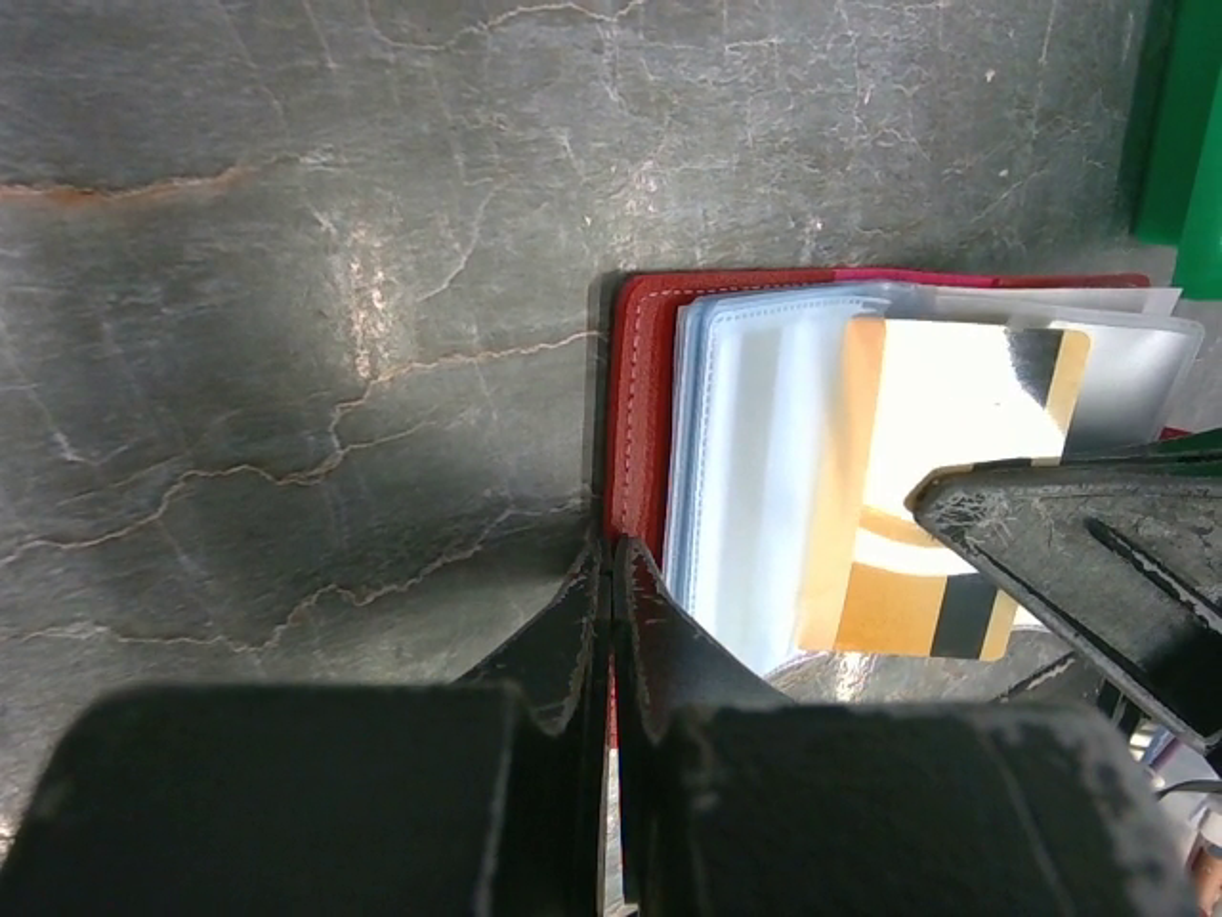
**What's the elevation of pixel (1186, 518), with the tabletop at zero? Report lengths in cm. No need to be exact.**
Approximately 7 centimetres.

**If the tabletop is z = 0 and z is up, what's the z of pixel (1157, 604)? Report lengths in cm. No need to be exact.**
Approximately 7 centimetres.

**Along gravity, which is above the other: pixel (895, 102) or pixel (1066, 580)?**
Pixel (1066, 580).

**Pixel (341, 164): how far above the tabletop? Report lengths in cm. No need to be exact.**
Approximately 0 centimetres.

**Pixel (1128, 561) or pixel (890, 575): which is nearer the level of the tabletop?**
Pixel (890, 575).

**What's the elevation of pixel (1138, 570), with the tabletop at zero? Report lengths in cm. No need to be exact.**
Approximately 6 centimetres.

